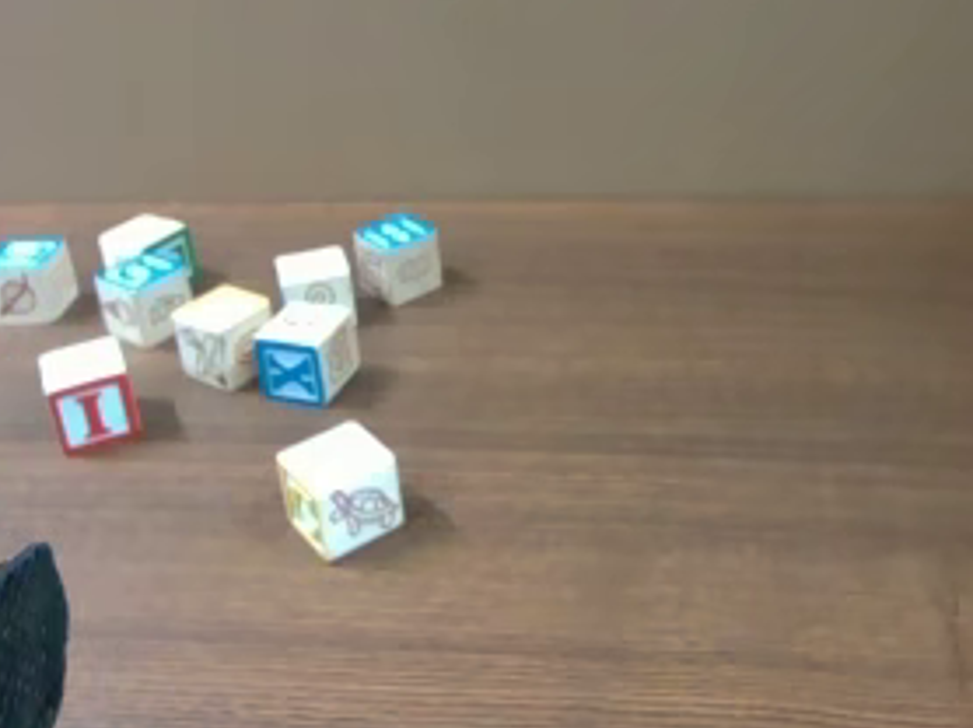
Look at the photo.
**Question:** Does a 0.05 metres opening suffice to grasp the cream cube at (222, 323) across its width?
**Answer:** yes

